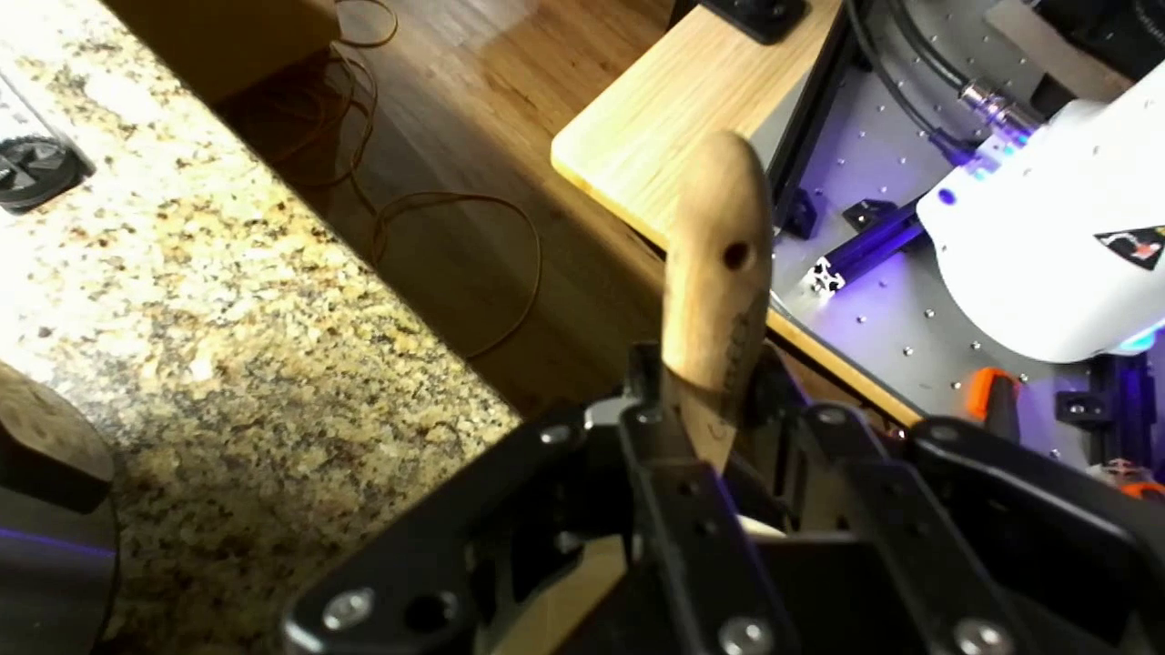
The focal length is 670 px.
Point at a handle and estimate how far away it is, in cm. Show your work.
Position in the image: (717, 278)
Opposite edges: (665, 293), (767, 307)
Size in pixels = √((767 - 665)² + (307 - 293)²) = 103 px
True size ≈ 2.2 cm
Distance from the camera = focal length · true size / size in pixels = 670 · 2.2 / 103 = 14.3 cm
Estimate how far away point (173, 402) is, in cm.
43.9
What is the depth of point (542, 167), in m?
1.616
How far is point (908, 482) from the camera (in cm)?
9.9
